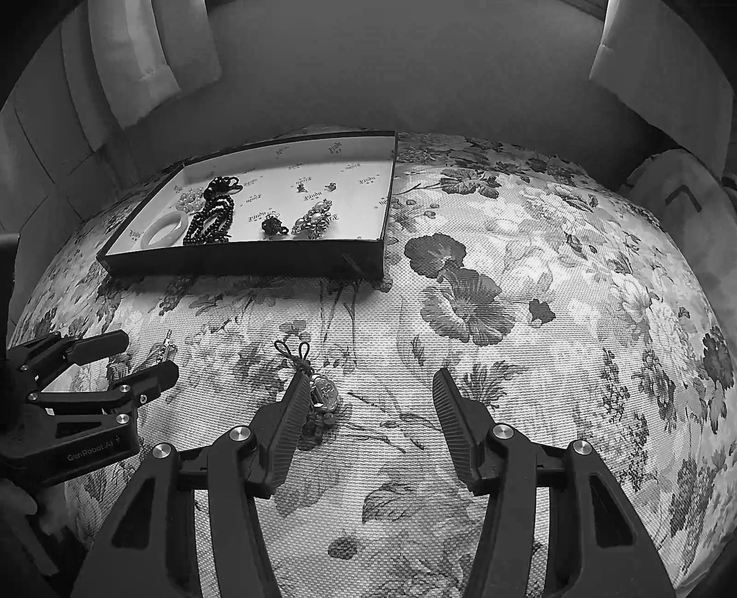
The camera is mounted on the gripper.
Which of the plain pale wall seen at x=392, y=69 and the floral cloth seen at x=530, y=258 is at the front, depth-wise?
the floral cloth

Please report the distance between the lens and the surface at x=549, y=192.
around 0.263 meters

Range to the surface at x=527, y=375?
around 0.144 meters

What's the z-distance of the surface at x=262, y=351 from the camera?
around 0.165 meters

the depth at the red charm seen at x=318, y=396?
around 0.137 meters

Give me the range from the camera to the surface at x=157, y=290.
around 0.207 meters

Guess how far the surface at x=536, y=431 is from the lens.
around 0.123 meters

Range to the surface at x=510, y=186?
around 0.267 meters

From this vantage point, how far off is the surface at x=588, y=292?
around 0.175 meters

